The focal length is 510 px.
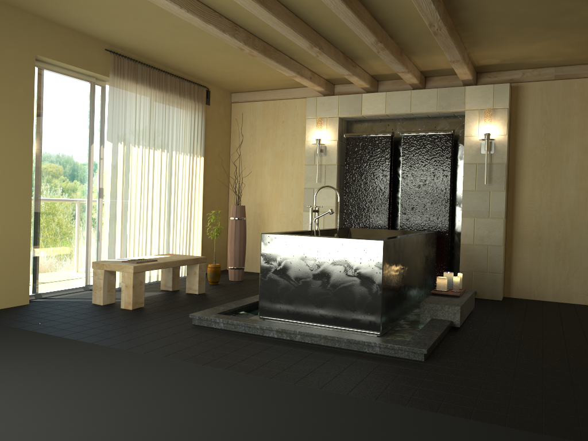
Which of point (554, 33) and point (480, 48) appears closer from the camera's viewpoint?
point (554, 33)

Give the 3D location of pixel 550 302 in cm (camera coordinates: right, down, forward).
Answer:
(285, 100, 567)

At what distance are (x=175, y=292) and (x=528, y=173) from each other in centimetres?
423

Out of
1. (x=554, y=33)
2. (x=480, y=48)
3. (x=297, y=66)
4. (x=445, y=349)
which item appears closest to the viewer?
(x=445, y=349)

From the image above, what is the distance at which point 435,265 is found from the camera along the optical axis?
5744mm

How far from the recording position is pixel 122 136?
5639mm

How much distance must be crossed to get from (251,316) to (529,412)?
2474 mm

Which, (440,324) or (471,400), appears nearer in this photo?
(471,400)

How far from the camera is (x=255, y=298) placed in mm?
4917

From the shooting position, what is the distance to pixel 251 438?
215cm

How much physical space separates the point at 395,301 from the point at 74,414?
2620mm

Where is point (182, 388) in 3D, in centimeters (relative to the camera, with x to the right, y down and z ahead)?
(-59, 93, 271)

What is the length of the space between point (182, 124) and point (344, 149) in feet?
7.05

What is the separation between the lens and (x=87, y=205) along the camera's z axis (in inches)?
216

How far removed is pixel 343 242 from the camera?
3974 millimetres

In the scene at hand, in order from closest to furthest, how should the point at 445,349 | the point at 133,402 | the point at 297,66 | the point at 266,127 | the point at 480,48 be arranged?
the point at 133,402
the point at 445,349
the point at 480,48
the point at 297,66
the point at 266,127

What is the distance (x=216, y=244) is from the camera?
743 centimetres

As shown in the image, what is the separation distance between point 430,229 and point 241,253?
7.81 feet

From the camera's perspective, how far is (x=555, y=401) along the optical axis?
8.80 ft

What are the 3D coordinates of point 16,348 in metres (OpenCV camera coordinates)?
(-1.81, 0.89, 3.33)

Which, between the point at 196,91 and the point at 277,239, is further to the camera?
the point at 196,91

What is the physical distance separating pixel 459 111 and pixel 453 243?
62.2 inches

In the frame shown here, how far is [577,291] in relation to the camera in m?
5.65
